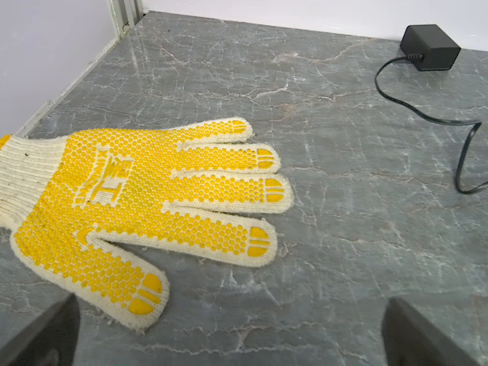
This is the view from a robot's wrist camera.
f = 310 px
For the black plug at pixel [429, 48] versus the yellow glove in the camera frame, the vertical direction is up.
To line up with the black plug, the gripper should sidestep right.
To place the black plug at the yellow glove, the robot would have to move it horizontally to the left in the image.
